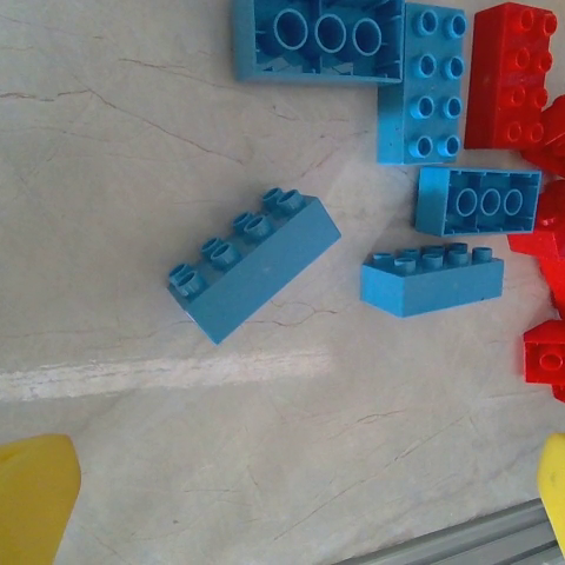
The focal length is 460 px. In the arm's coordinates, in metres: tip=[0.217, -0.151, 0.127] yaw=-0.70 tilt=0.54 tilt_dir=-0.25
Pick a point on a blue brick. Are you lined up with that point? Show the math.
Blue brick: at (244, 267)
Going straight down, the gripper lands at: (173, 316)
Offset right in the picture ≈ 0.018 m
Offset up in the picture ≈ 0.024 m
Picture right, in the arm's axes = (cos(yaw), sin(yaw)) = (cos(-0.70), sin(-0.70)) = (0.765, -0.644)
Picture up, in the arm's axes = (-sin(yaw), cos(yaw)) = (0.644, 0.765)
Move = offset right × picture right + offset up × picture up = 0.018 × (0.765, -0.644) + 0.024 × (0.644, 0.765) = (0.029, 0.007) m
Target = tip + move = (0.217, -0.151) + (0.029, 0.007) = (0.246, -0.144) m
Distance to move = √(0.029² + 0.007²) = 0.030 m
Lined up (within 0.02 m)? 0.030 ≥ 0.02, so no
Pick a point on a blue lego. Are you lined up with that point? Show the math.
Blue lego: at (301, 41)
Going straight down, the gripper lands at: (173, 316)
Offset right in the picture ≈ 0.045 m
Offset up in the picture ≈ 0.102 m
Picture right, in the arm's axes = (cos(yaw), sin(yaw)) = (cos(-0.70), sin(-0.70)) = (0.765, -0.644)
Picture up, in the arm's axes = (-sin(yaw), cos(yaw)) = (0.644, 0.765)
Move = offset right × picture right + offset up × picture up = 0.045 × (0.765, -0.644) + 0.102 × (0.644, 0.765) = (0.100, 0.049) m
Target = tip + move = (0.217, -0.151) + (0.100, 0.049) = (0.317, -0.102) m
Distance to move = √(0.100² + 0.049²) = 0.111 m
Lined up (within 0.02 m)? 0.111 ≥ 0.02, so no
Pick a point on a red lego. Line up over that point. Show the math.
Red lego: at (511, 65)
Going straight down, the gripper lands at: (173, 316)
Offset right in the picture ≈ 0.152 m
Offset up in the picture ≈ 0.105 m
Picture right, in the arm's axes = (cos(yaw), sin(yaw)) = (cos(-0.70), sin(-0.70)) = (0.765, -0.644)
Picture up, in the arm's axes = (-sin(yaw), cos(yaw)) = (0.644, 0.765)
Move = offset right × picture right + offset up × picture up = 0.152 × (0.765, -0.644) + 0.105 × (0.644, 0.765) = (0.184, -0.018) m
Target = tip + move = (0.217, -0.151) + (0.184, -0.018) = (0.401, -0.169) m
Distance to move = √(0.184² + (-0.018)²) = 0.185 m
Lined up before the move (within 0.02 m)? 0.185 ≥ 0.02, so no
